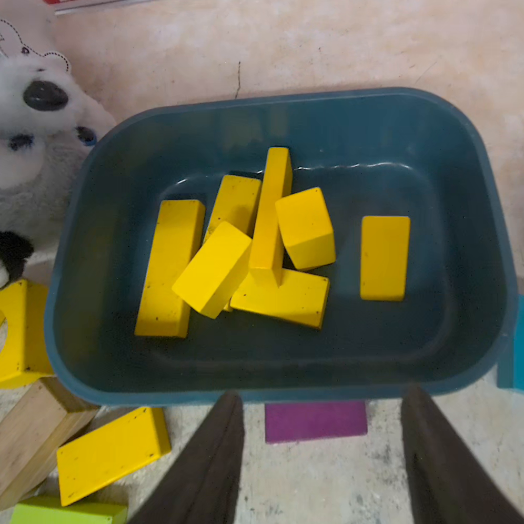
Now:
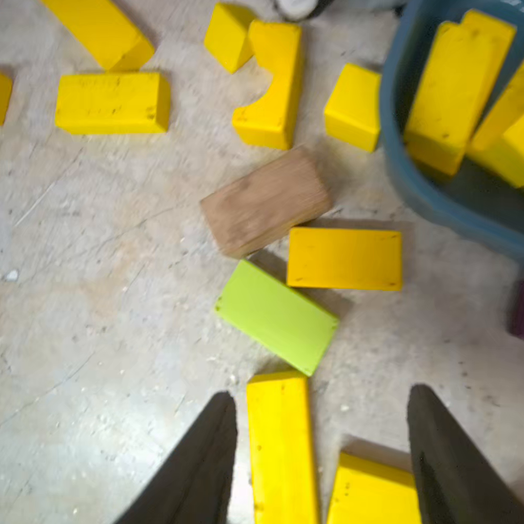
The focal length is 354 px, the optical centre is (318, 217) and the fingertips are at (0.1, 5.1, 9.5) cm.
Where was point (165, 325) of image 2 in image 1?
out of view
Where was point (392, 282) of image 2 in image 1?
[151, 453]
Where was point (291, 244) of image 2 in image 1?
[60, 464]
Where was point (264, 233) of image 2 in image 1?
[20, 474]
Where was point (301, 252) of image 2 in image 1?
[69, 468]
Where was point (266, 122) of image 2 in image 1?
[6, 373]
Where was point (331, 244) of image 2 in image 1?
[92, 447]
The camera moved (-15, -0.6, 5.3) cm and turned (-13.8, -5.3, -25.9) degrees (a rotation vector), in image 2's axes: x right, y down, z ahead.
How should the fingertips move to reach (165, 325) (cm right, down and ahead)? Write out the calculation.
Match in image 1: out of view, so can't triangulate
Depth ≈ 19.5 cm
Right of the camera ≈ -8.4 cm
Down from the camera ≈ 5.5 cm
Offset = (right, down, depth) − fingertips = (-8.4, 5.5, 19.5) − (0.1, 5.1, 9.5) = (-8.5, 0.4, 10.0) cm
Between the fingers? no
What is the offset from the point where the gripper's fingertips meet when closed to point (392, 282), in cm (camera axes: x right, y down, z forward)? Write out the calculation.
Match in image 1: (151, 453)
Lens distortion: small
Without the rotation = (151, 453) rotated by (13.8, 5.3, 25.9) degrees = (145, 267)
Shift in x = 145 − 392 = -247 px
Pixels from centre = 145 − 318 = -173 px
Depth = (focal length × move right − pixels from centre × move ahead) ÷ shift = (354 × (-15) − (-173) × 5.3) ÷ (-247) = (-5310 − (-916.9)) ÷ (-247) = -4393.1 ÷ (-247) = 17.8 cm
Right of the camera ≈ 3.7 cm
Down from the camera ≈ 3.0 cm
Offset = (right, down, depth) − fingertips = (3.7, 3.0, 17.8) − (0.1, 5.1, 9.5) = (3.6, -2.1, 8.3) cm
Between the fingers? no
